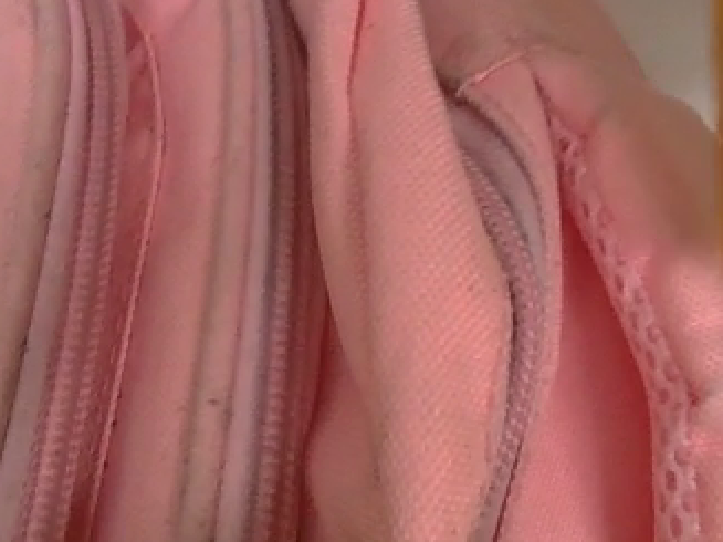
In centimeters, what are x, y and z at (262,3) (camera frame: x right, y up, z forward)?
(-1.3, 3.6, 12.2)

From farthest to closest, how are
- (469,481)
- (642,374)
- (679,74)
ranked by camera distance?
(679,74), (642,374), (469,481)

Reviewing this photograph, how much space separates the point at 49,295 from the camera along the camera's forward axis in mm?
117

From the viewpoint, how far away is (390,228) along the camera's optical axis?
3.49 inches

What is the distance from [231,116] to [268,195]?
0.52 inches

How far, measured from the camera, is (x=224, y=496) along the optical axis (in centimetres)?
10.2

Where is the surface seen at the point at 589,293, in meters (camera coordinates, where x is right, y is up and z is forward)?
(0.030, -0.003, 0.112)

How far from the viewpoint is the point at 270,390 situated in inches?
4.14

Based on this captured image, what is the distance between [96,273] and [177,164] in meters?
0.018

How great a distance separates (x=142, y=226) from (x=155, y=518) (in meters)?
0.041

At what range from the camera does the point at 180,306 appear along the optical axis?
0.373ft

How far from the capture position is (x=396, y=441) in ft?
0.266

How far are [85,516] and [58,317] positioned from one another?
0.026 meters

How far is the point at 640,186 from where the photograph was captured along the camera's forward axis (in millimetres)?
108

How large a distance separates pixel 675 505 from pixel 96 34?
101 millimetres

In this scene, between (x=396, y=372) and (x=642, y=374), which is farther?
(x=642, y=374)

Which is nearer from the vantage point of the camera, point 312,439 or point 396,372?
point 396,372

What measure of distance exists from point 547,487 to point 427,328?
0.035 metres

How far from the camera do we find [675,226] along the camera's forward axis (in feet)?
0.345

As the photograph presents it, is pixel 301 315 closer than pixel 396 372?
No

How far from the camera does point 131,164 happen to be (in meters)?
0.126

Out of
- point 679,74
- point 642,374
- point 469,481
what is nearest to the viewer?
point 469,481

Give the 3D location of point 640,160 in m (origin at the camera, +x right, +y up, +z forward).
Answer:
(0.035, 0.014, 0.109)
